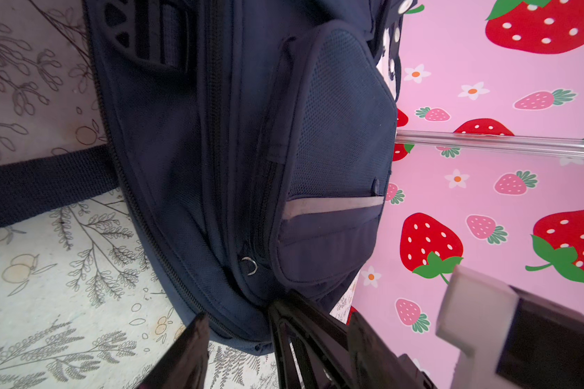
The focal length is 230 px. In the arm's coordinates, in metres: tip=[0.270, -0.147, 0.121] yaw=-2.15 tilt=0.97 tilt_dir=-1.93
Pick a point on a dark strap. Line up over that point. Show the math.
Dark strap: at (56, 190)
Where the gripper would land: (278, 325)
Error right in the picture ≈ -0.033 m
Error up in the picture ≈ 0.044 m
Picture right, in the arm's axes = (cos(yaw), sin(yaw)) = (cos(-2.15), sin(-2.15)) = (-0.547, -0.837)
Picture up, in the arm's axes = (-sin(yaw), cos(yaw)) = (0.837, -0.547)
Move = error right × picture right + error up × picture up = -0.033 × (-0.547, -0.837) + 0.044 × (0.837, -0.547) = (0.055, 0.004) m
Target = tip + move = (0.270, -0.147) + (0.055, 0.004) = (0.325, -0.143) m
Length of the move = √(0.055² + 0.004²) = 0.055 m
Lined up to begin with (within 0.02 m)? 0.055 ≥ 0.02, so no
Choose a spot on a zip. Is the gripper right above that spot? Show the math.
Zip: at (123, 187)
Where the gripper would land: (278, 325)
Error right in the picture ≈ -0.013 m
Error up in the picture ≈ 0.043 m
Picture right, in the arm's axes = (cos(yaw), sin(yaw)) = (cos(-2.15), sin(-2.15)) = (-0.547, -0.837)
Picture up, in the arm's axes = (-sin(yaw), cos(yaw)) = (0.837, -0.547)
Move = error right × picture right + error up × picture up = -0.013 × (-0.547, -0.837) + 0.043 × (0.837, -0.547) = (0.043, -0.013) m
Target = tip + move = (0.270, -0.147) + (0.043, -0.013) = (0.313, -0.160) m
Length of the move = √(0.043² + (-0.013)²) = 0.045 m
Lined up (within 0.02 m)? 0.045 ≥ 0.02, so no
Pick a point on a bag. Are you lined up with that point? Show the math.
Bag: at (249, 104)
Where the gripper would land: (278, 325)
Error right in the picture ≈ 0.036 m (measured parallel to the ground, though from here the point appears left of the landing spot)
Error up in the picture ≈ 0.081 m
Picture right, in the arm's axes = (cos(yaw), sin(yaw)) = (cos(-2.15), sin(-2.15)) = (-0.547, -0.837)
Picture up, in the arm's axes = (-sin(yaw), cos(yaw)) = (0.837, -0.547)
Move = error right × picture right + error up × picture up = 0.036 × (-0.547, -0.837) + 0.081 × (0.837, -0.547) = (0.048, -0.074) m
Target = tip + move = (0.270, -0.147) + (0.048, -0.074) = (0.318, -0.221) m
Length of the move = √(0.048² + (-0.074)²) = 0.088 m
Lined up (within 0.02 m)? 0.088 ≥ 0.02, so no
